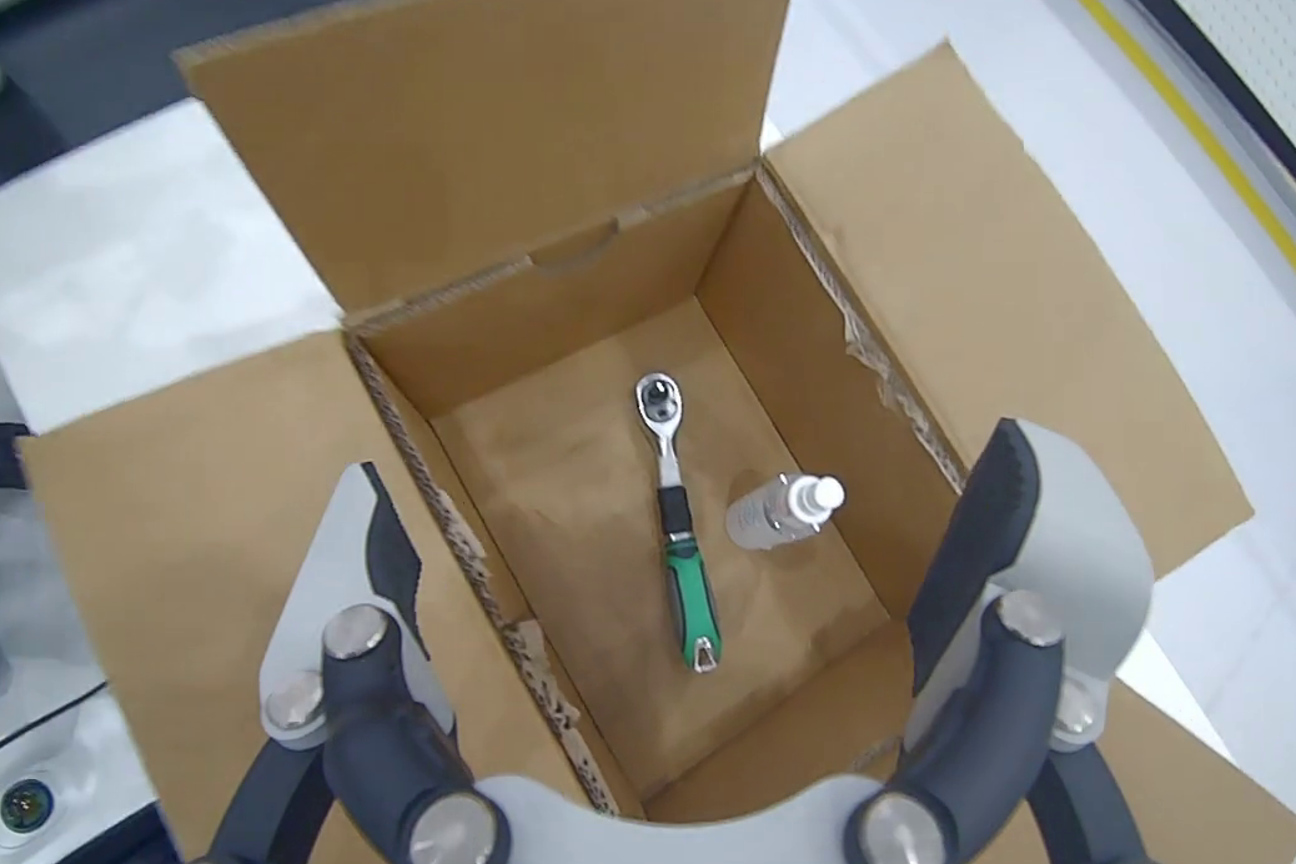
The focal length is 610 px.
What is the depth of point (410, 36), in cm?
18.7
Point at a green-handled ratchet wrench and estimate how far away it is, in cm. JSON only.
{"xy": [681, 542], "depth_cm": 40.5}
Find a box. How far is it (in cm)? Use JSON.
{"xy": [525, 117], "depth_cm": 23.4}
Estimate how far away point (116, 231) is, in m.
0.399
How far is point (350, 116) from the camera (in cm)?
19.8
